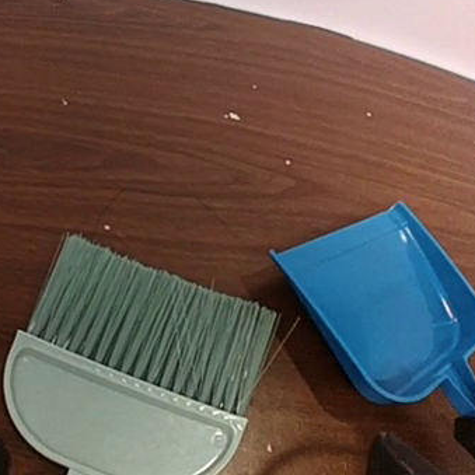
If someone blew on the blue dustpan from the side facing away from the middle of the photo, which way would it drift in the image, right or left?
left
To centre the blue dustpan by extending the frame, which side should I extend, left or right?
right
